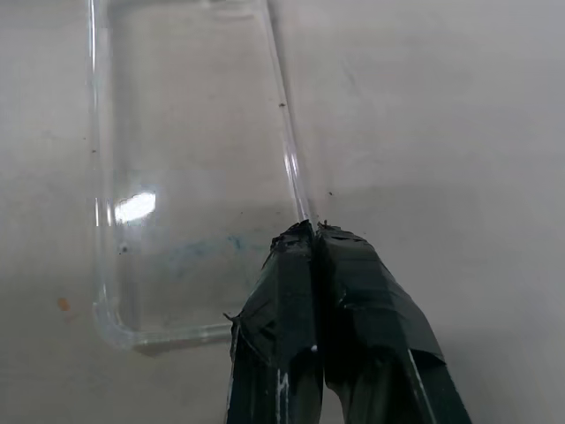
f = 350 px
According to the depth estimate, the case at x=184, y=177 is 11.3 cm from the camera.
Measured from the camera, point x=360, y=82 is 13.3 cm away.
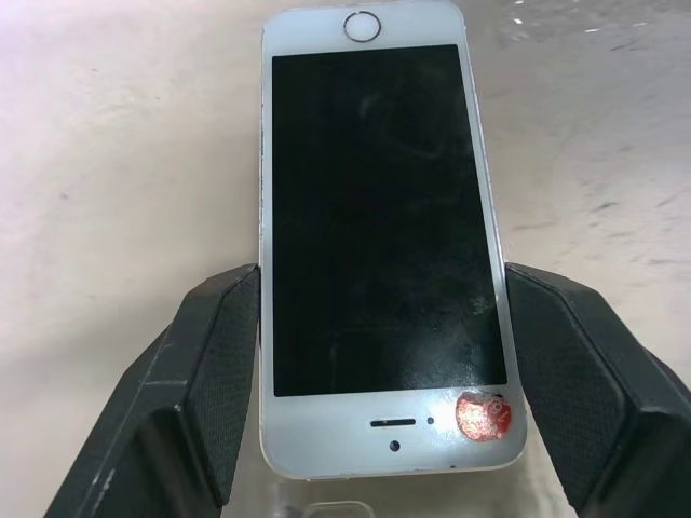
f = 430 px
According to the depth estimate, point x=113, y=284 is 12.4 cm from the camera.
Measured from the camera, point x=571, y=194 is 12.0 cm away.
